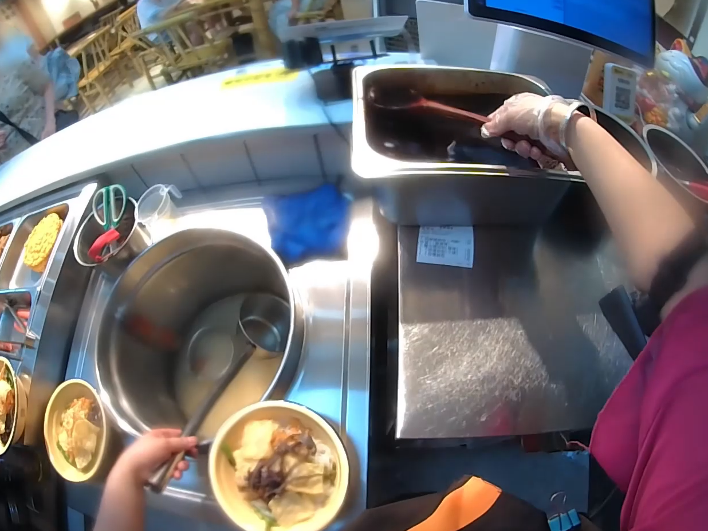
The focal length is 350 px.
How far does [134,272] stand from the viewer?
2.119ft

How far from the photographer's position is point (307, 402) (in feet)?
1.658

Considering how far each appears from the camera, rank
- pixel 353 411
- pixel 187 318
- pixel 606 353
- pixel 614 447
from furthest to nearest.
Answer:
pixel 187 318 → pixel 353 411 → pixel 606 353 → pixel 614 447

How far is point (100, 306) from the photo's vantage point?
2.035ft

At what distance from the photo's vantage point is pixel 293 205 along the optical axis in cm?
66.1

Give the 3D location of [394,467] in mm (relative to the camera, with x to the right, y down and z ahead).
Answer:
(140, 667, 1023)

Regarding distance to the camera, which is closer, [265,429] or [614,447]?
[614,447]

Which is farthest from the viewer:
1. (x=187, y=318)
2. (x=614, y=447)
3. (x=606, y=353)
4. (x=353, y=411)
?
(x=187, y=318)

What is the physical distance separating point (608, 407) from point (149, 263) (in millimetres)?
784

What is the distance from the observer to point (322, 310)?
0.569 m

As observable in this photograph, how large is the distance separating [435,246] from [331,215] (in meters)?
0.231

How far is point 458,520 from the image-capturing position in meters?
0.219

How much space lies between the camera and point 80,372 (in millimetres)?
540

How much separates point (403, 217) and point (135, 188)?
64.2 centimetres

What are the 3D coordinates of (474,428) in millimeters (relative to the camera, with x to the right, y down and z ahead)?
(142, 185, 359)

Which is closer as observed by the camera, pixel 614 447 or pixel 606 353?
pixel 614 447

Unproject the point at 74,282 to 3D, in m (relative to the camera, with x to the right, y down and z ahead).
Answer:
(-0.647, 0.015, 0.625)

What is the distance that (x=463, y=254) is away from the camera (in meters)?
0.473

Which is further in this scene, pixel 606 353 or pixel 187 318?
pixel 187 318

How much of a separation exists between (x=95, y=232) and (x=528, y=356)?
845 millimetres

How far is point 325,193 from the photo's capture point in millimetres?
678

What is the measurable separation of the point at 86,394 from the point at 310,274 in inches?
19.91

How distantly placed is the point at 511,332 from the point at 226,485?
0.450 meters
